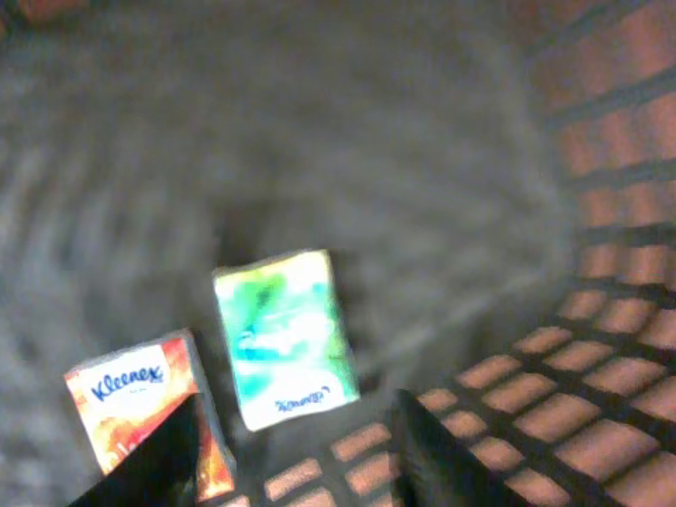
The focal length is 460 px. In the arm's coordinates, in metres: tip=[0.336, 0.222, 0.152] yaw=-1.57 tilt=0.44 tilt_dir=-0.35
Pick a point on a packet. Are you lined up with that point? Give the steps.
Packet: at (290, 357)
Going straight down, the gripper lands at: (257, 313)
Offset right in the picture ≈ 0.017 m
Offset up in the picture ≈ -0.020 m
Picture right, in the arm's axes = (cos(yaw), sin(yaw)) = (cos(-1.57), sin(-1.57)) = (0.001, -1.000)
Picture up, in the arm's axes = (-sin(yaw), cos(yaw)) = (1.000, 0.001)
Move = offset right * picture right + offset up * picture up = 0.017 * (0.001, -1.000) + (-0.020) * (1.000, 0.001) = (-0.020, -0.017) m
Target = tip + move = (0.336, 0.222) + (-0.020, -0.017) = (0.316, 0.205) m
Length of the move = sqrt((-0.020)^2 + (-0.017)^2) = 0.026 m
Lined up (within 0.02 m)? 0.026 >= 0.02, so no
